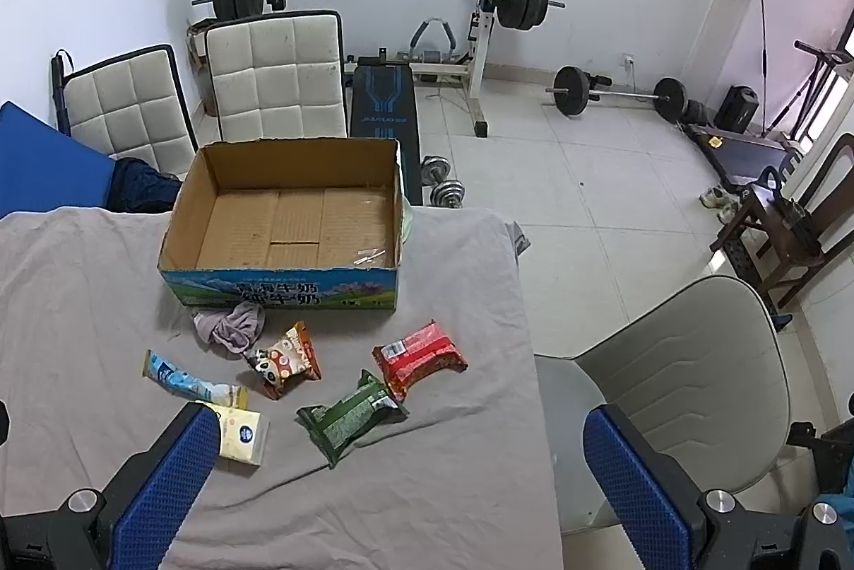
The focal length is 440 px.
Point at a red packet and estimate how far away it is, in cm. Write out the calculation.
Position in the image: (421, 355)
Edge pixels: (383, 377), (453, 341)
Size in pixels = √((453 - 383)² + (377 - 341)²) = 79 px
Actual size ≈ 10.4 cm
Distance from the camera = focal length × actual size / size in pixels = 440 × 10.4 / 79 = 57.9 cm
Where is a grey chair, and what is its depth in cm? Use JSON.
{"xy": [681, 389], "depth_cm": 63.8}
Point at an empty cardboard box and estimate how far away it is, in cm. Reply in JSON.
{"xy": [292, 225], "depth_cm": 68.6}
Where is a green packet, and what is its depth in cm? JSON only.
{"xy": [352, 415], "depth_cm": 51.5}
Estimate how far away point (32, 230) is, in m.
0.632
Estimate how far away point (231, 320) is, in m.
0.557
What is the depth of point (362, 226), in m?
0.694
